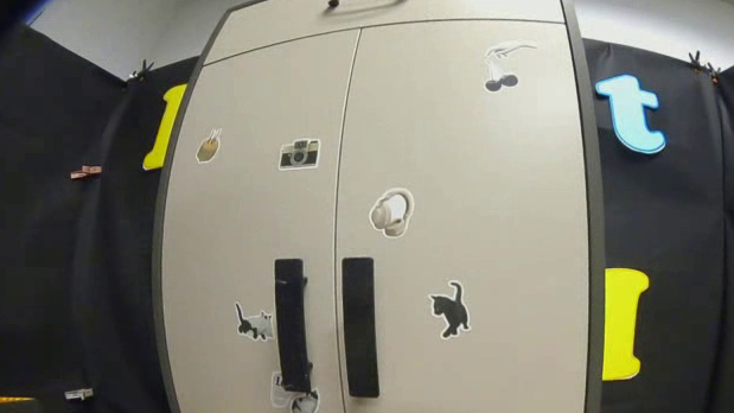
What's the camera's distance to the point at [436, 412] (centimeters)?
31.5 cm.
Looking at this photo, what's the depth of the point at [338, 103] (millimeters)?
411 mm.
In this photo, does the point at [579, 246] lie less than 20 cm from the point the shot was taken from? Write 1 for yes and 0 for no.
0
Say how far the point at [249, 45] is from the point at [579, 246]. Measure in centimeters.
51.1 cm.
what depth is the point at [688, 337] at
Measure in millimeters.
623 mm.
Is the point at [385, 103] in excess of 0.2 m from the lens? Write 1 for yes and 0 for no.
1
